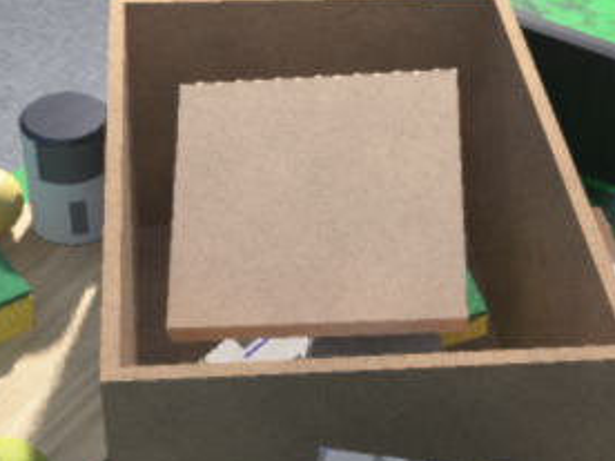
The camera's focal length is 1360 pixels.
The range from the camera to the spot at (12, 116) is 112.4 inches.
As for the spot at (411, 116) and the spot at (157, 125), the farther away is the spot at (157, 125).
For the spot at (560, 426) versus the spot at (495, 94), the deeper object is the spot at (495, 94).
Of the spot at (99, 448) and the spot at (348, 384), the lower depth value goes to the spot at (348, 384).
